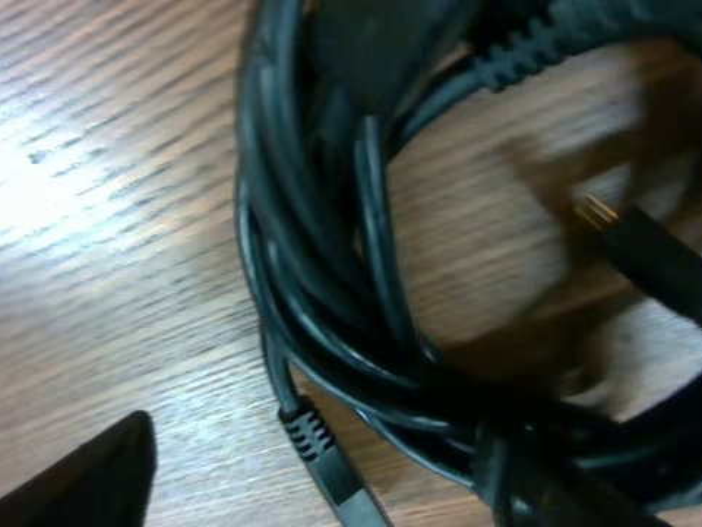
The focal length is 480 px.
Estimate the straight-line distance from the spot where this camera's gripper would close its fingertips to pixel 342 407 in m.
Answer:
0.026

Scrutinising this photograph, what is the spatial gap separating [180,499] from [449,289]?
103mm

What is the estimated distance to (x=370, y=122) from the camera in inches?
2.93

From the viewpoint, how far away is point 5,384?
0.120 metres

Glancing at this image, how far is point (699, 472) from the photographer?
0.091 meters

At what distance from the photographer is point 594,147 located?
0.090 m

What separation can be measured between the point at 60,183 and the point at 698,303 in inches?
4.75

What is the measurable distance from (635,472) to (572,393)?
0.079ft

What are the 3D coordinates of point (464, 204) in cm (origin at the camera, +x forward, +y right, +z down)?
(9.6, 2.2, -1.2)

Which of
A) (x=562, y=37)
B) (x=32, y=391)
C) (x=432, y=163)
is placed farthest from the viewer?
(x=32, y=391)

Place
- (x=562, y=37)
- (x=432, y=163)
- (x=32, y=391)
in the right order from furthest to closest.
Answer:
1. (x=32, y=391)
2. (x=432, y=163)
3. (x=562, y=37)

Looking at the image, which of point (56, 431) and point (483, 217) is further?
point (56, 431)

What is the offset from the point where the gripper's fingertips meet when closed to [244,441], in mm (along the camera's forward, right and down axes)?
(32, -23, 13)

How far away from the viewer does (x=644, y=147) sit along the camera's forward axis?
90 mm

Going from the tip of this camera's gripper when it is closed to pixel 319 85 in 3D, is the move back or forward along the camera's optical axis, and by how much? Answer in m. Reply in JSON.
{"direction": "back", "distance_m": 0.020}

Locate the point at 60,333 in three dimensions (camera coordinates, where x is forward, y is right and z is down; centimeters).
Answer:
(11.2, -7.1, 1.7)

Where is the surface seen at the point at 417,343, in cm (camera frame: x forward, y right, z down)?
(9.3, 1.3, 1.5)

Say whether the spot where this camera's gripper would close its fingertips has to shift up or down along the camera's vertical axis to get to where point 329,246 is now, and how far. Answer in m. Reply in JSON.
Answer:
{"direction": "up", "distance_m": 0.038}

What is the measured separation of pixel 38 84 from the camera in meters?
0.086

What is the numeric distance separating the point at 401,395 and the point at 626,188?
59 mm

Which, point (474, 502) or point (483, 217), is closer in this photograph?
point (483, 217)

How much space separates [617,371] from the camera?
0.114m

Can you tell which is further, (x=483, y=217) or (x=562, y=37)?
(x=483, y=217)

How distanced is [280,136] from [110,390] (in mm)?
86

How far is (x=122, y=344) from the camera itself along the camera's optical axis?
113mm

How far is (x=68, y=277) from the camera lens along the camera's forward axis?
4.12 inches

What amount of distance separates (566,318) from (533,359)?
0.013 metres
